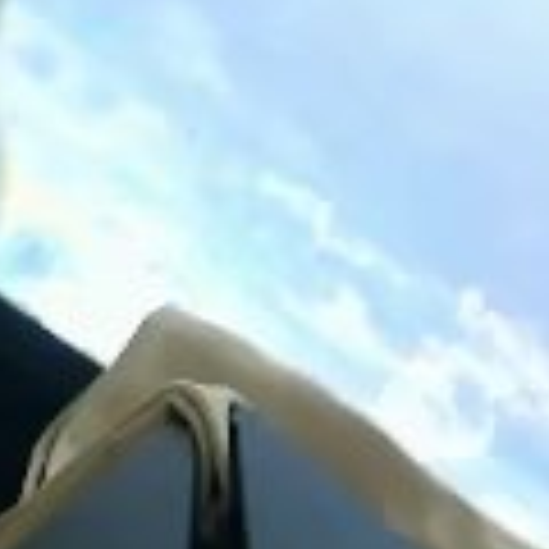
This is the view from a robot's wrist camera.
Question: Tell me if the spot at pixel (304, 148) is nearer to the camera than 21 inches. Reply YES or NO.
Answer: YES

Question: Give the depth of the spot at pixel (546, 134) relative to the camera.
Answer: Approximately 15.6 inches

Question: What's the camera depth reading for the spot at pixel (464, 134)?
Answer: Approximately 15.1 inches

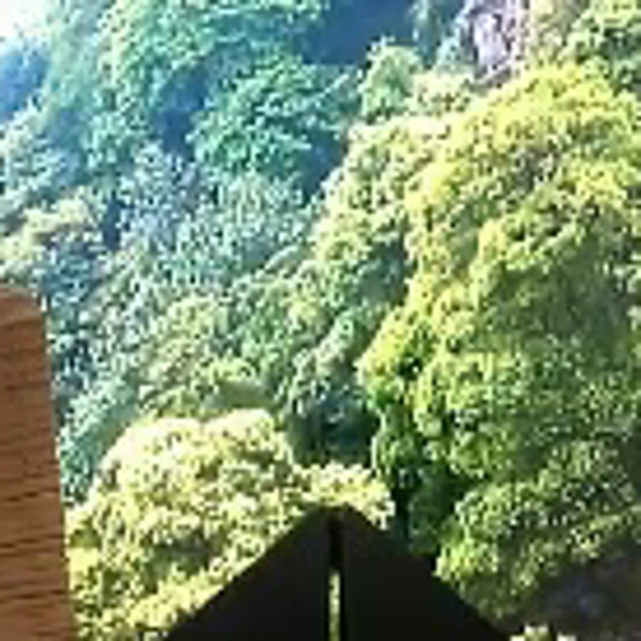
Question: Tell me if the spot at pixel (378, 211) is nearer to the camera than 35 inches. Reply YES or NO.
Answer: YES

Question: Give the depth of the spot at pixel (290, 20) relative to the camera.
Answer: Approximately 16.0 inches

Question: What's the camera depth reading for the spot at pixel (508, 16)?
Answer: Approximately 15.3 inches

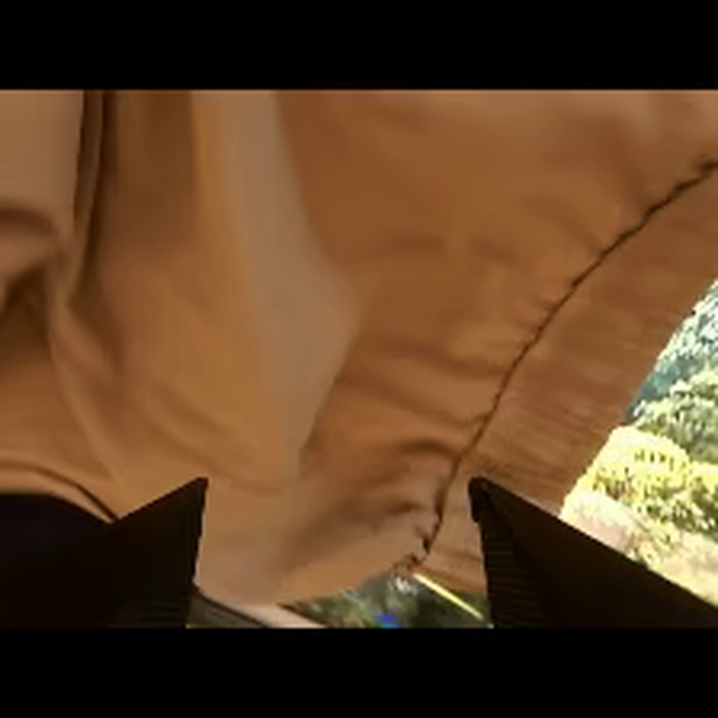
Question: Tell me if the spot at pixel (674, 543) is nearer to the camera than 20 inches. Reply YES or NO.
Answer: YES

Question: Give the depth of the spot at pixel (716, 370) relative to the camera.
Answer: Approximately 11.0 inches

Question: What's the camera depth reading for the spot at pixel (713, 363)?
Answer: Approximately 10.9 inches

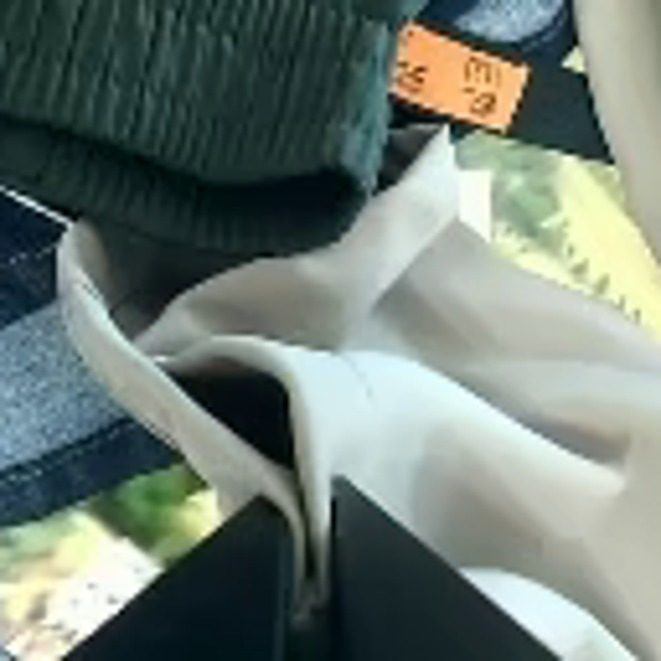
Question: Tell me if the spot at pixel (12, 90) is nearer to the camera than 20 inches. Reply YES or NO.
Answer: YES

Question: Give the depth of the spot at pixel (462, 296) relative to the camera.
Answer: Approximately 12.7 inches

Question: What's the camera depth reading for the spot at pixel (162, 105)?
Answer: Approximately 9.4 inches

